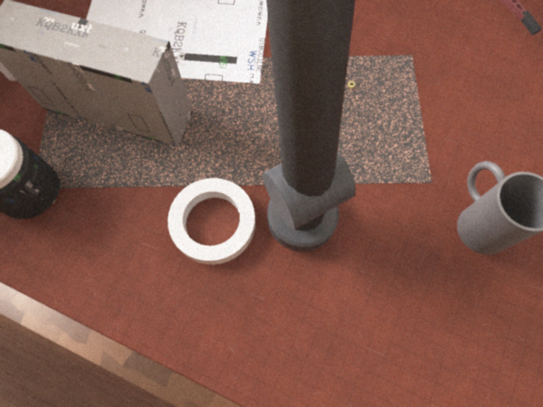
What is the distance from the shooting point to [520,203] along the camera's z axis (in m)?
0.536

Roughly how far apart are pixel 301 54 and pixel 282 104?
0.059 m

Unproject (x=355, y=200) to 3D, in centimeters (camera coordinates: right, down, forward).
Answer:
(11.7, -0.4, 59.4)

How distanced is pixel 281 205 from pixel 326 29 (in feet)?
0.771

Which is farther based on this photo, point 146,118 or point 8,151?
point 146,118

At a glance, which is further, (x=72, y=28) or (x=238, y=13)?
(x=238, y=13)

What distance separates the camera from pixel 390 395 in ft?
1.669

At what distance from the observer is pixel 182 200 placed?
1.866 feet

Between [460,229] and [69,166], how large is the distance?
0.551 metres

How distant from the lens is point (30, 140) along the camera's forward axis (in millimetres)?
631

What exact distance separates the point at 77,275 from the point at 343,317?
1.145 ft

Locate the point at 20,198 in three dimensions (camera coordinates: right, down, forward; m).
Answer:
(-0.312, -0.006, 0.532)

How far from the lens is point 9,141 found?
50.8 centimetres

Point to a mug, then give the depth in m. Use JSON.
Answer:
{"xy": [489, 217], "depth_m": 0.495}

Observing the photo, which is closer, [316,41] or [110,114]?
[316,41]

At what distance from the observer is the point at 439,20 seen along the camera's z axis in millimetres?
702

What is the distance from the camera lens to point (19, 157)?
50.7 cm

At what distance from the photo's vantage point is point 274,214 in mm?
551
